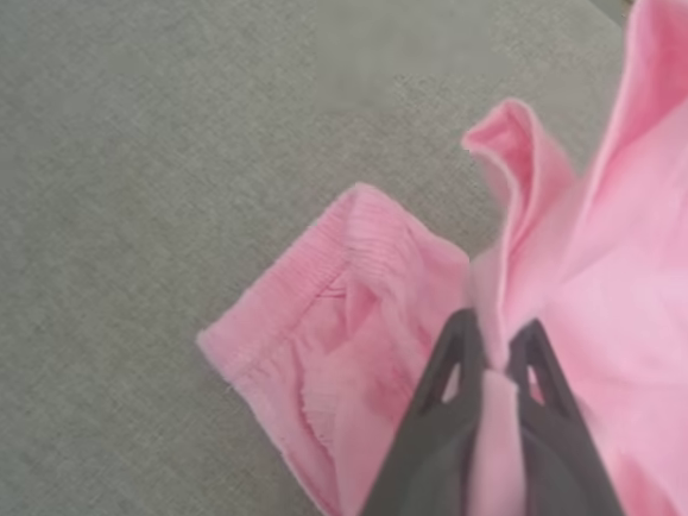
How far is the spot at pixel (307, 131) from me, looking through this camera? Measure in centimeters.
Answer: About 25.1 cm.
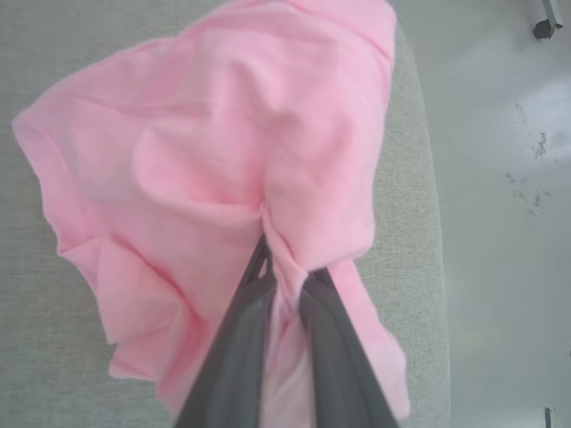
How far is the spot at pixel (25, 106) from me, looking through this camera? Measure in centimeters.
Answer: About 16.5 cm.
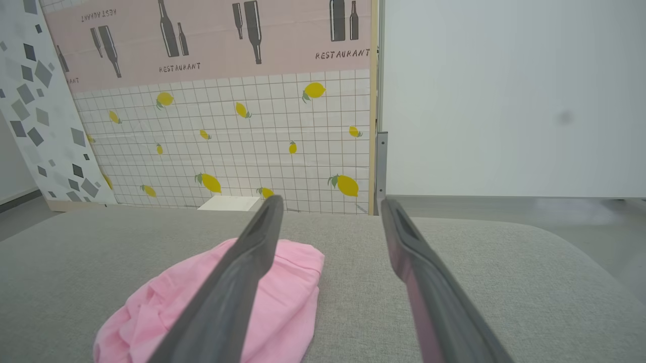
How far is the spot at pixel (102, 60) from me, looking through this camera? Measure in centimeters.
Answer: About 92.7 cm.
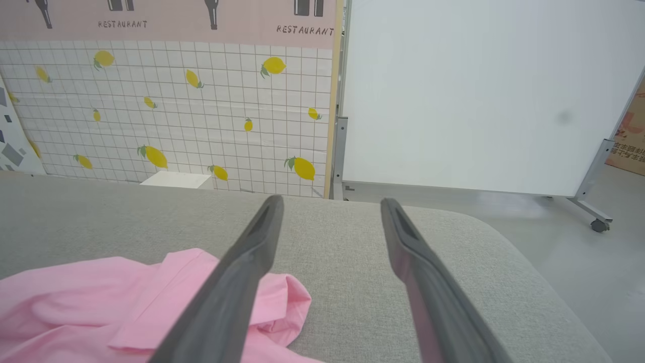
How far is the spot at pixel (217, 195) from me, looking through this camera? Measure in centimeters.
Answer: About 44.3 cm.
